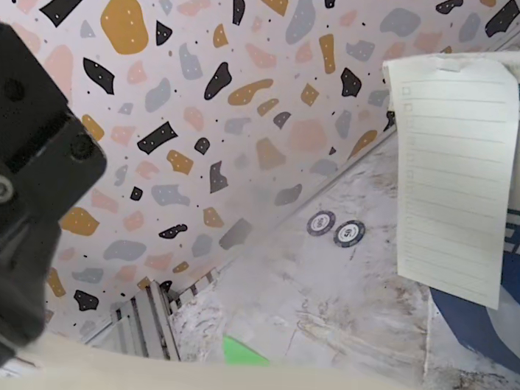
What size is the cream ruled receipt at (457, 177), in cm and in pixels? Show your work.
True size ≈ 13.6 cm
Opposite edges: (450, 55), (464, 298)
Size in pixels = sqrt((464 - 450)^2 + (298 - 55)^2) = 243 px
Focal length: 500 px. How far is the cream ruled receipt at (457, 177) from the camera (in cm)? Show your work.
Depth = focal length * true size / size in pixels = 500 * 13.6 / 243 = 28.0 cm
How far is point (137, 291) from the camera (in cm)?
78.8
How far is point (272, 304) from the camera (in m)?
0.615
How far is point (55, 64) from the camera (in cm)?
59.9
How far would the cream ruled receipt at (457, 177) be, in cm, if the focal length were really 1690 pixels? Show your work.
Depth = focal length * true size / size in pixels = 1690 * 13.6 / 243 = 94.6 cm
